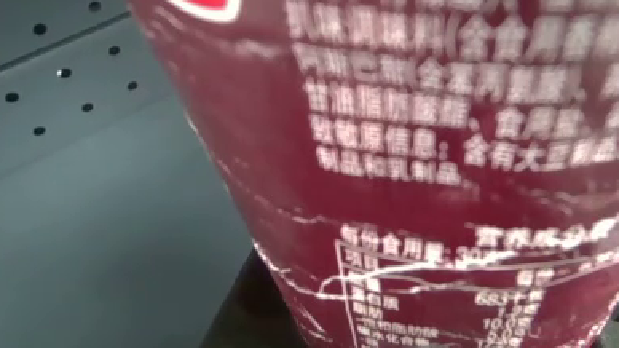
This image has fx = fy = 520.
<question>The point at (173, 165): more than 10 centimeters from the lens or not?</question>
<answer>Yes</answer>
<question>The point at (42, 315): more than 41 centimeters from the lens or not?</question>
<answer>No</answer>
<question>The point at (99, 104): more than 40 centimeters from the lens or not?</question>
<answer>No</answer>
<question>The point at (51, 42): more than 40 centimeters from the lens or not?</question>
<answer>No</answer>
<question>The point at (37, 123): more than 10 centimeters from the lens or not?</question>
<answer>Yes</answer>
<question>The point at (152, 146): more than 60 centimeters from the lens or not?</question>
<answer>No</answer>
